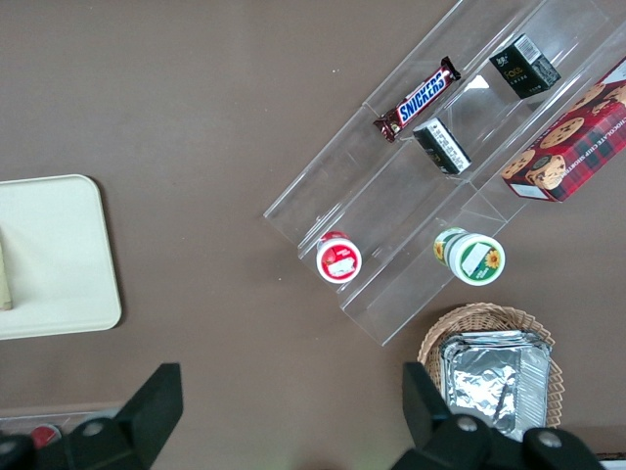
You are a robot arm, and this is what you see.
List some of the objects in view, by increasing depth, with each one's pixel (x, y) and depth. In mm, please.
1. white plastic jar: [476, 259], 387 mm
2. white plastic jar: [338, 260], 435 mm
3. chocolate bar: [433, 136], 436 mm
4. chocolate bar: [393, 121], 497 mm
5. silver foil package: [501, 377], 616 mm
6. clear plastic tray: [389, 200], 621 mm
7. wicker basket: [470, 317], 636 mm

